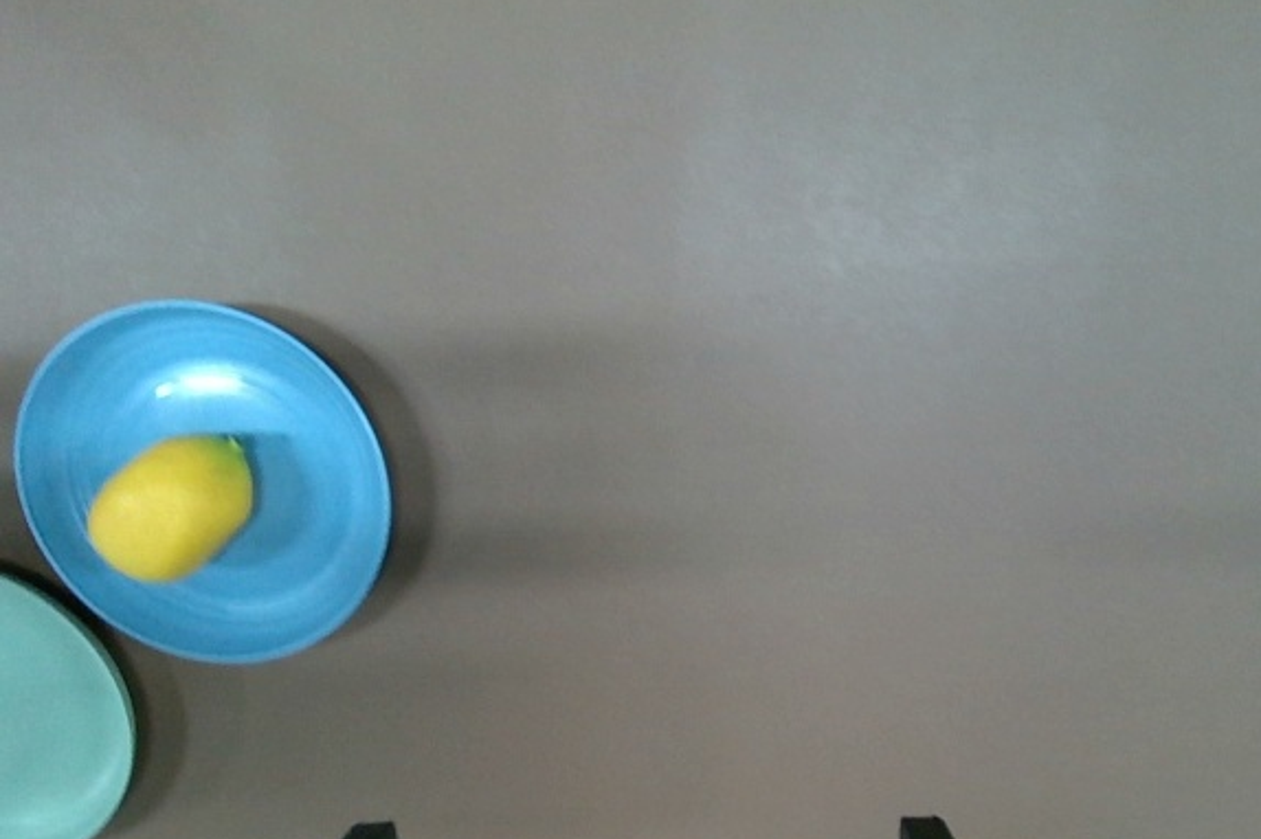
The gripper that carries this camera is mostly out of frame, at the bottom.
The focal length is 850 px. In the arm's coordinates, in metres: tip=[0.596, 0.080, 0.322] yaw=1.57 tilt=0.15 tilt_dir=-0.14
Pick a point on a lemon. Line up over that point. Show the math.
Lemon: pixel (170, 510)
Spot straight below the gripper: (694, 479)
Gap right in the picture: about -0.261 m
Gap up in the picture: about -0.001 m
Picture right, in the arm's axes = (cos(yaw), sin(yaw)) = (cos(1.57), sin(1.57)) = (0.001, 1.000)
Picture up, in the arm's axes = (-sin(yaw), cos(yaw)) = (-1.000, 0.001)
Move = gap right * picture right + gap up * picture up = -0.261 * (0.001, 1.000) + (-0.001) * (-1.000, 0.001) = (0.001, -0.261) m
Target = tip + move = (0.596, 0.080) + (0.001, -0.261) = (0.597, -0.181) m
Distance to move = sqrt(0.001^2 + (-0.261)^2) = 0.261 m
Lined up before moving (within 0.02 m)? 0.261 >= 0.02, so no
